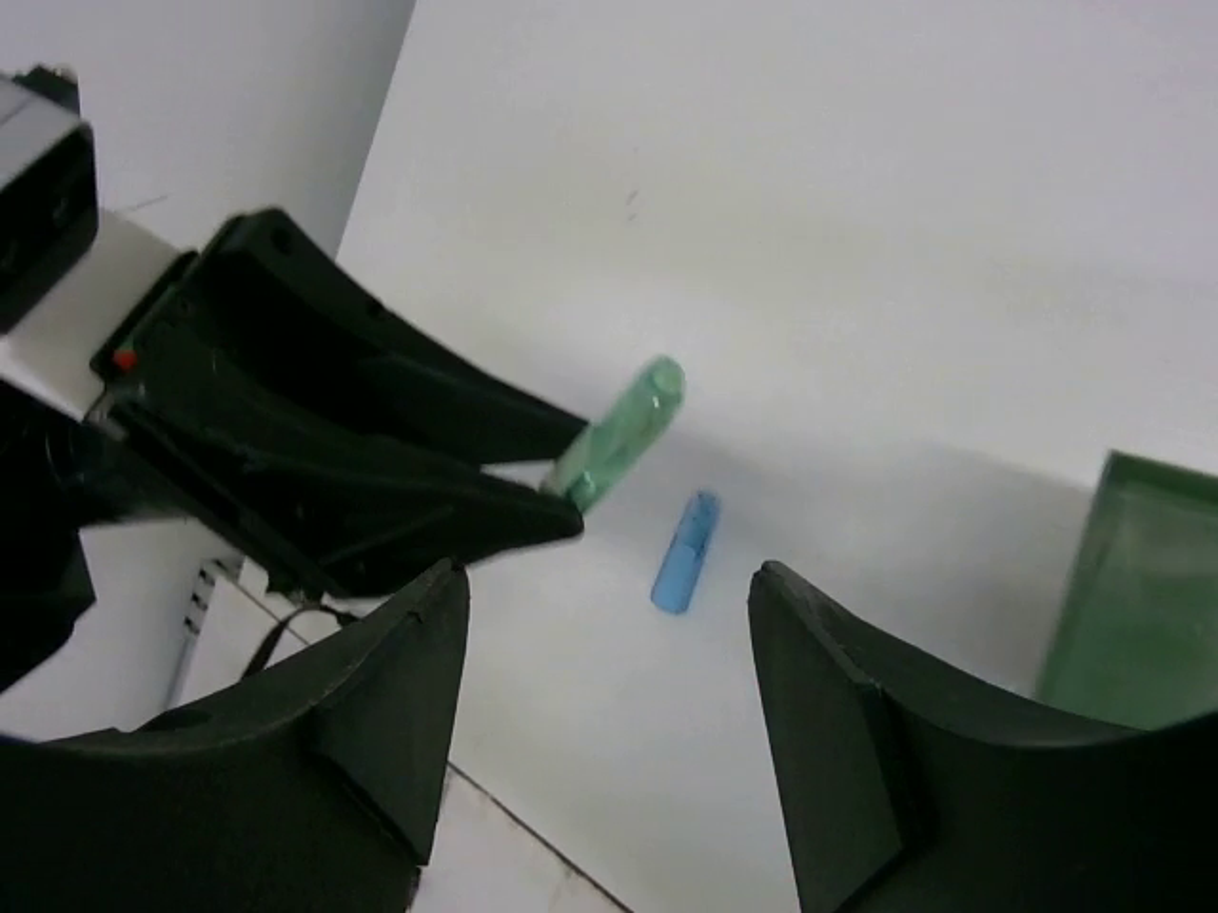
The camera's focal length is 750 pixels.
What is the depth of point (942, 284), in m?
0.449
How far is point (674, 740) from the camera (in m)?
0.509
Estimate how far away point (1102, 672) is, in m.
0.263
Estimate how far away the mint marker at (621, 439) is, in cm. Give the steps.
True size ≈ 1.5 cm
Edge pixels: (601, 419), (639, 456)
Size in the image = √((639 - 601)² + (456 - 419)²) = 53 px
Depth = focal length × true size / size in the image = 750 × 1.5 / 53 = 21.2 cm
